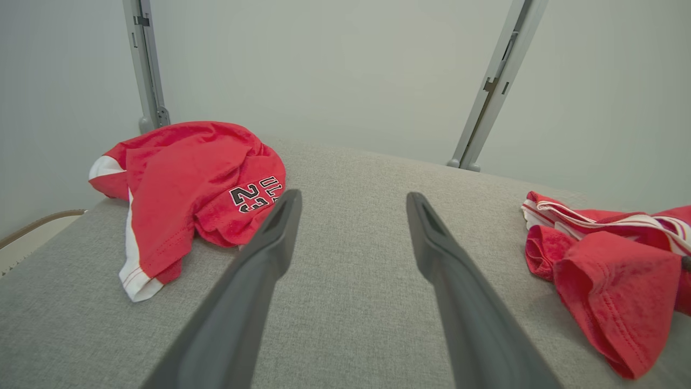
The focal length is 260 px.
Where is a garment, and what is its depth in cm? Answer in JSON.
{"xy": [195, 173], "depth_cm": 26.3}
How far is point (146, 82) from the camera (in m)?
0.760
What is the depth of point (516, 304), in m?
0.236
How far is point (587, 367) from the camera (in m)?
0.198
